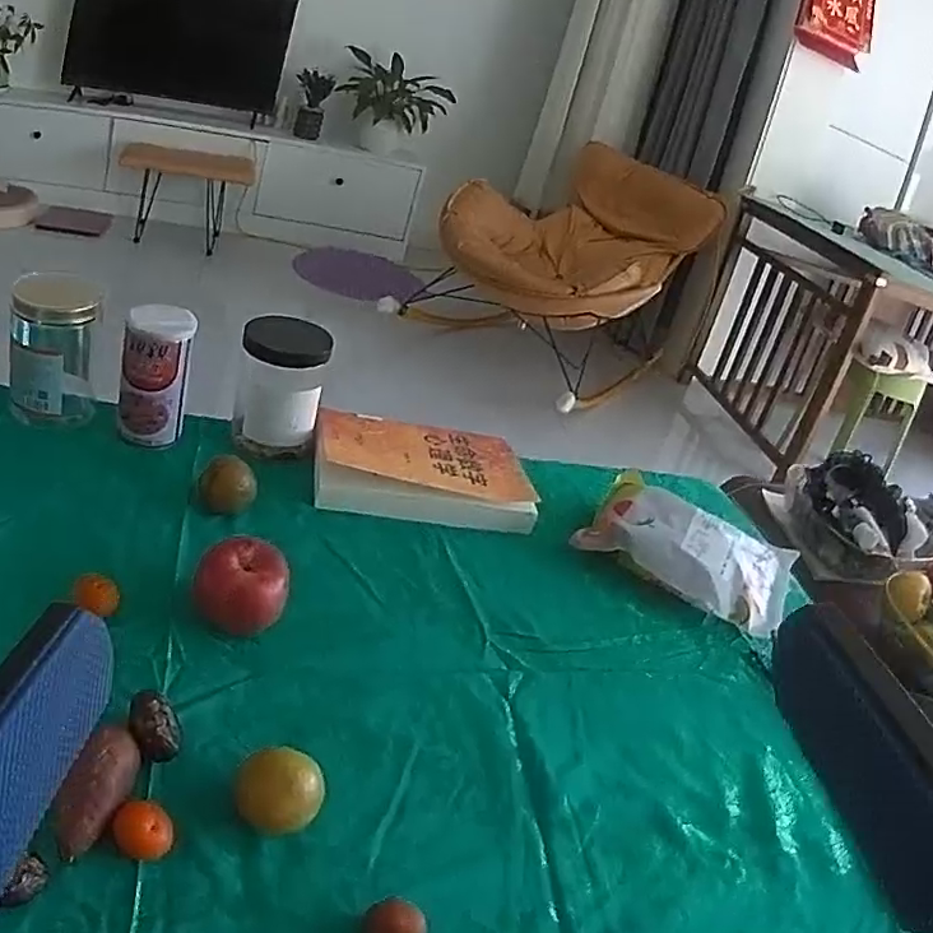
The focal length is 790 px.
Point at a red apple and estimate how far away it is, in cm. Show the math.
Location: (245, 578)
Edge pixels: (196, 570), (286, 600)
Size in the image = sqrt((286 - 196)**2 + (600 - 570)**2) = 95 px
Physical size ~ 6.7 cm
Distance from the camera = focal length * physical size / size in the image = 790 * 6.7 / 95 = 55.7 cm
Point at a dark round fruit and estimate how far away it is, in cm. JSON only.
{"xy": [394, 923], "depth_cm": 33.6}
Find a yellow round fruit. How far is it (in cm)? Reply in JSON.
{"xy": [281, 790], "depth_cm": 38.8}
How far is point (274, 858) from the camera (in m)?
0.378
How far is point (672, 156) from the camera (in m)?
2.810
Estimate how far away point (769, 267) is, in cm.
236.6
